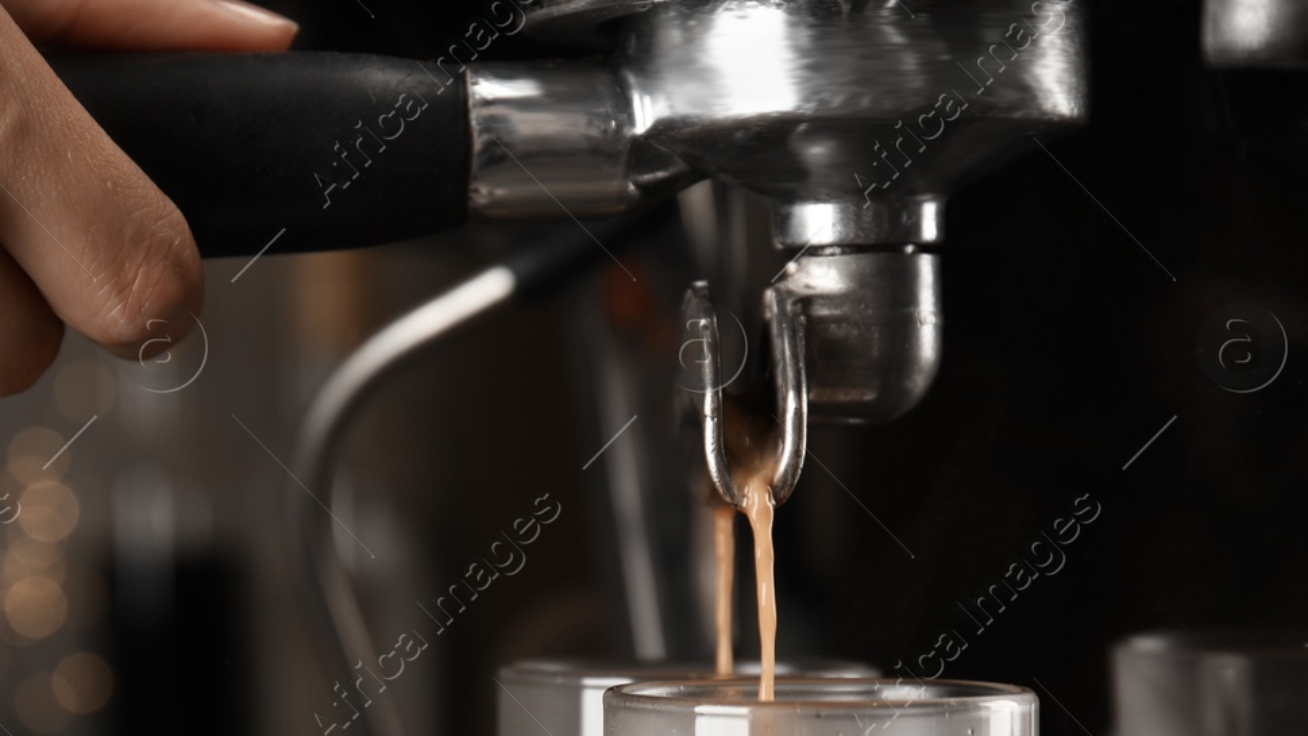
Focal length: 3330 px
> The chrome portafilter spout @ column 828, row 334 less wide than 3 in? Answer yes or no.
yes
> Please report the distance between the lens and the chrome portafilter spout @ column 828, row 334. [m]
0.530
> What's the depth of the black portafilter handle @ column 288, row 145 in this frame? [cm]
53.5
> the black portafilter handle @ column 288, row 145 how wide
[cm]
3.2
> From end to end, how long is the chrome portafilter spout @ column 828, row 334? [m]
0.058
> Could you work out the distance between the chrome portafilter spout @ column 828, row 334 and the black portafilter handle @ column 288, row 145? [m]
0.092
